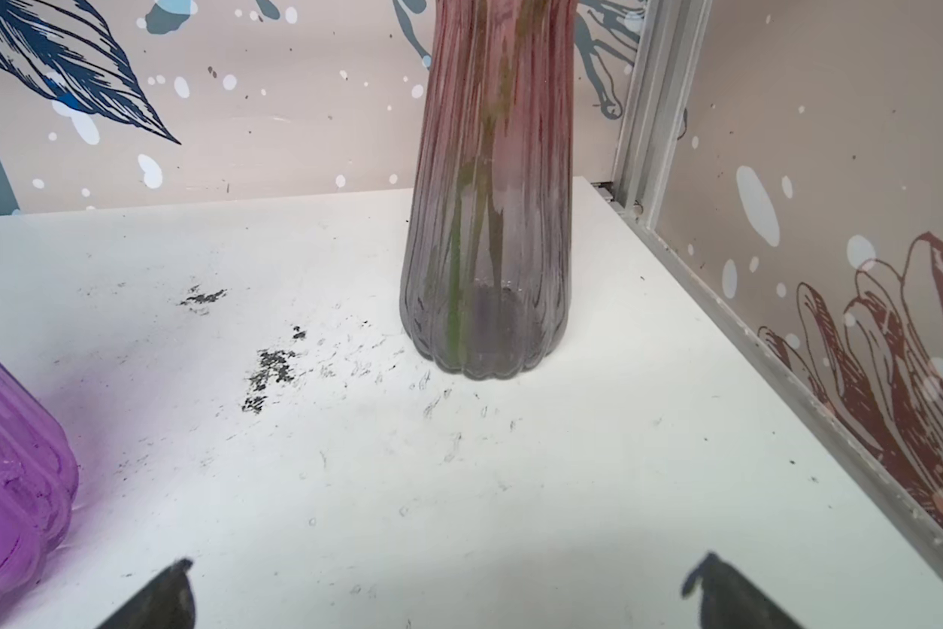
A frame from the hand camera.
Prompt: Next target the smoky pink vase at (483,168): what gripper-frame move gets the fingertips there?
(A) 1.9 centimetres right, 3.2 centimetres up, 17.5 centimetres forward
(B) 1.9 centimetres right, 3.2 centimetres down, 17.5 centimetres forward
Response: A

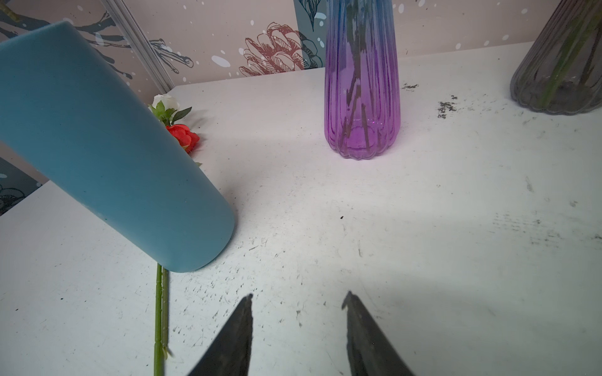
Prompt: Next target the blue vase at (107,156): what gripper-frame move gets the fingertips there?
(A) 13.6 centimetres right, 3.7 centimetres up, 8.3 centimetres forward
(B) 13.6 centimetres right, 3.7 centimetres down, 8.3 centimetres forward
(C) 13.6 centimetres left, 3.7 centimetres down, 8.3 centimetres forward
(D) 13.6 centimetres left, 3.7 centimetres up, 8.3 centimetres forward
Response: D

